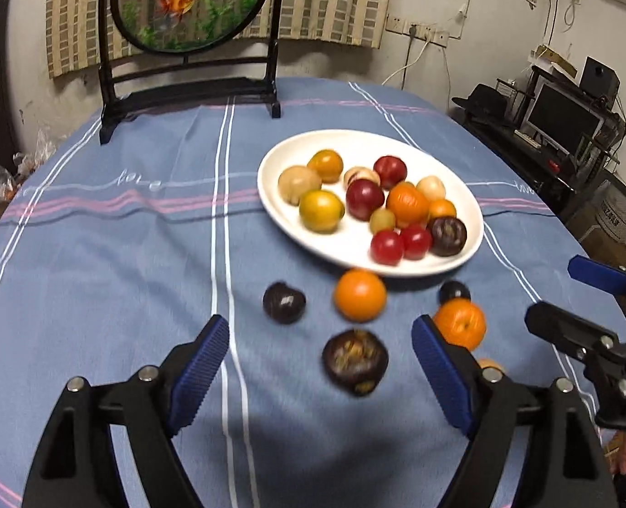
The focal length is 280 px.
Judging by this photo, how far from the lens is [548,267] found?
0.267 meters

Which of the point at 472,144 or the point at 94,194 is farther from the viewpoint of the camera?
the point at 472,144

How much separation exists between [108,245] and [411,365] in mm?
288

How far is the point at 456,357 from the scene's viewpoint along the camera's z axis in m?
0.081

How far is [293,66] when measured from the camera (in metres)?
0.979

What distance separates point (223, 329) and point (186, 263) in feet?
0.425

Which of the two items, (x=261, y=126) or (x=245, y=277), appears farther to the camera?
(x=261, y=126)

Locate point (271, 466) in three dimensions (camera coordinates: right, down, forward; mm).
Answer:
(-26, 129, 132)

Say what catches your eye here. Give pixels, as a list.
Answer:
- tan fruit [491, 364]

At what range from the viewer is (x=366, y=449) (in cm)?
14.4

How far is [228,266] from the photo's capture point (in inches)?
9.29

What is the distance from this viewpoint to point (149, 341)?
0.572 feet

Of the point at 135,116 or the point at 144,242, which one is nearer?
the point at 144,242

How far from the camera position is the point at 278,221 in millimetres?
229

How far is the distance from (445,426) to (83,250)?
35.4 cm

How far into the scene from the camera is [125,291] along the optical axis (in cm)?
19.8

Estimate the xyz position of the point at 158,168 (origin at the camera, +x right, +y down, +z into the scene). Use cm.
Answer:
(-20.7, -11.2, 32.1)

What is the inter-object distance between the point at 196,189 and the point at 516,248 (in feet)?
1.312
